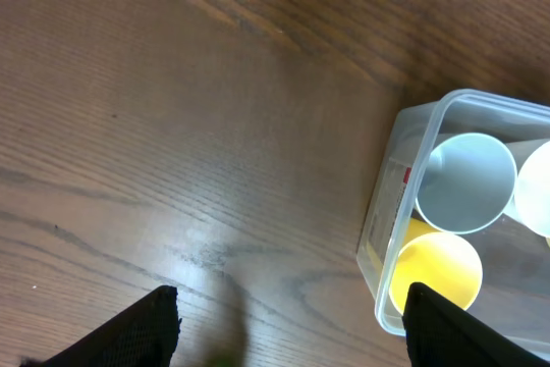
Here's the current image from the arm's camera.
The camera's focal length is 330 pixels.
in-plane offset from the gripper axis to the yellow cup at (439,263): right: 13.2 centimetres and down: 11.3 centimetres
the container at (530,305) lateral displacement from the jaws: right: 27.8 centimetres
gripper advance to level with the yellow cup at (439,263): 15.2 centimetres
